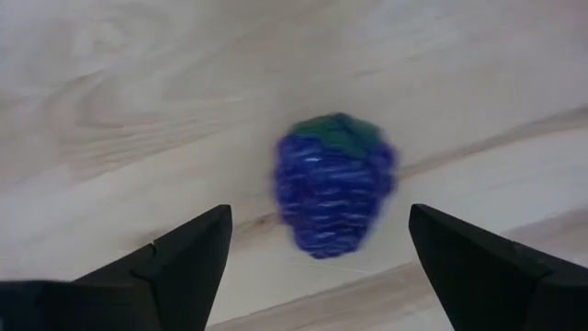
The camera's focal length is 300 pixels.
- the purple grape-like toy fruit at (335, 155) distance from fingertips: 1.0 inches
